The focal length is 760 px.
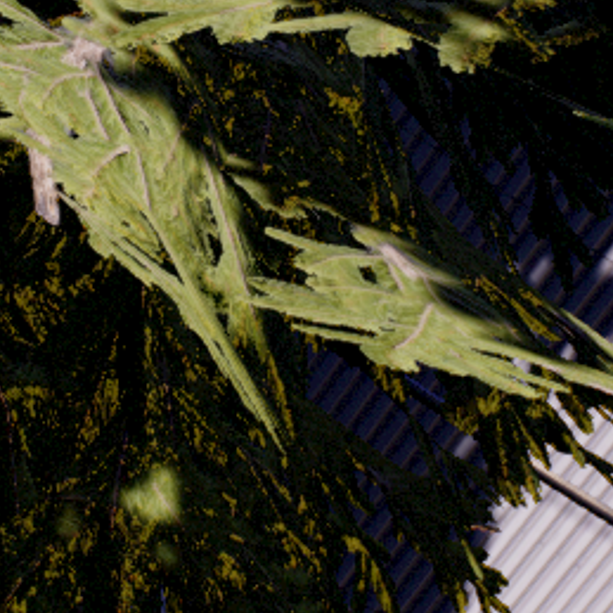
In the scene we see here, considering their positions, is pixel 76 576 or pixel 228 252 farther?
pixel 76 576

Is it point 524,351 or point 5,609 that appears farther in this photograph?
point 5,609

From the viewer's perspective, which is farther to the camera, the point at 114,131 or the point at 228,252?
the point at 228,252

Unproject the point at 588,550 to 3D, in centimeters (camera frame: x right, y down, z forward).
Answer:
(226, 191, 736)

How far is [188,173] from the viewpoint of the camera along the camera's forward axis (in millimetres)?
2207

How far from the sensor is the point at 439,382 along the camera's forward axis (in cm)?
676

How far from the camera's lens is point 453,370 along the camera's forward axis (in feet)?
5.27

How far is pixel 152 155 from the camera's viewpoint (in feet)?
6.50

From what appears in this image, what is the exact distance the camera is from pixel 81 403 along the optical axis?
364 cm

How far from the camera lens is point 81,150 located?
1.64 meters

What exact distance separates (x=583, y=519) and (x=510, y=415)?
3.98 meters

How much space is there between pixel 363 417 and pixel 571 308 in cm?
190

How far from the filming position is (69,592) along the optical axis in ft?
13.9

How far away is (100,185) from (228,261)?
80cm

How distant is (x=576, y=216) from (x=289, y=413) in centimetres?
483

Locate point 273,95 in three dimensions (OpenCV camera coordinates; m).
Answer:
(-0.16, -0.99, 3.42)

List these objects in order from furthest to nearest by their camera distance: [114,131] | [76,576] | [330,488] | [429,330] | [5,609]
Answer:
[330,488] > [76,576] > [5,609] > [429,330] > [114,131]

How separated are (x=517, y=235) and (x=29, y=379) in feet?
14.0

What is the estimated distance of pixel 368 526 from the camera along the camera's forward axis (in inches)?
279

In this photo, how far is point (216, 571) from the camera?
11.8 ft

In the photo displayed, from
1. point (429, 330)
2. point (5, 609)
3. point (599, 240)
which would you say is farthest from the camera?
point (599, 240)

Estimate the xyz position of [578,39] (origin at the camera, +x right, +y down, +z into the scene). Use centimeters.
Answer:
(90, -91, 259)

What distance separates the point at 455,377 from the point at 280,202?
385 cm
